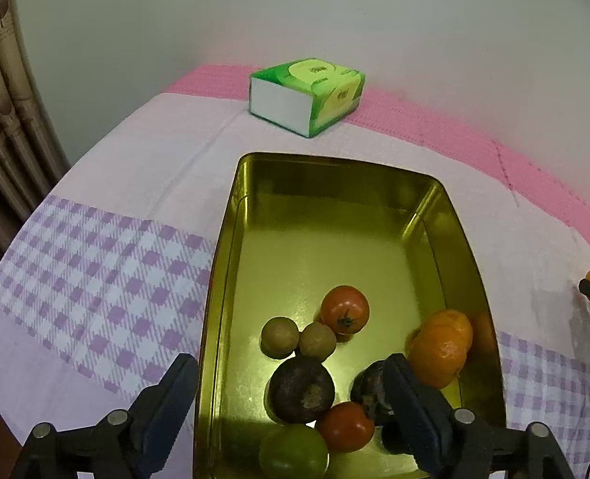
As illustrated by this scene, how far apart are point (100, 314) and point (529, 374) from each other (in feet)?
1.191

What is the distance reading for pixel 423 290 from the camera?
218 mm

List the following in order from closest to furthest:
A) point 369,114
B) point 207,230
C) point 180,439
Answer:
point 180,439
point 207,230
point 369,114

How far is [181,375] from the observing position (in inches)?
3.38

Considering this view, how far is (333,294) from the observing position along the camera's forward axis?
0.180m

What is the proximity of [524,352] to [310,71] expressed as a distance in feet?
1.257

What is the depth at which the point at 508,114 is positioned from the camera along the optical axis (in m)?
0.384

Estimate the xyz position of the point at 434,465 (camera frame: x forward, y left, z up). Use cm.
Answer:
(5.4, -3.8, -5.9)

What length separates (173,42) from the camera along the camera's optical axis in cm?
46.1

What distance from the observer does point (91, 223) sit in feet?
0.752

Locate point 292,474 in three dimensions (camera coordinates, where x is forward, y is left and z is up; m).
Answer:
(0.109, 0.001, -0.114)

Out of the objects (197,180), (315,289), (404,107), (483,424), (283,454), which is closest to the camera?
(483,424)

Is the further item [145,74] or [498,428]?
[145,74]

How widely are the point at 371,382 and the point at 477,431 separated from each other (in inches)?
3.99

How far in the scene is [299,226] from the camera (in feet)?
0.797

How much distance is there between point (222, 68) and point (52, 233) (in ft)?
1.382

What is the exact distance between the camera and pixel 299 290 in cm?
20.7

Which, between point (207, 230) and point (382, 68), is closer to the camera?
point (207, 230)

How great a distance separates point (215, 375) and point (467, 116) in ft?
1.774

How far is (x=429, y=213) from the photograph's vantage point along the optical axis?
0.250m

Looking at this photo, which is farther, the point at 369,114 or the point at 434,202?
the point at 369,114

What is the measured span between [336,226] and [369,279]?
54 millimetres

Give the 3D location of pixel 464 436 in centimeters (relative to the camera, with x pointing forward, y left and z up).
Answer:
(5.5, -4.7, -5.1)
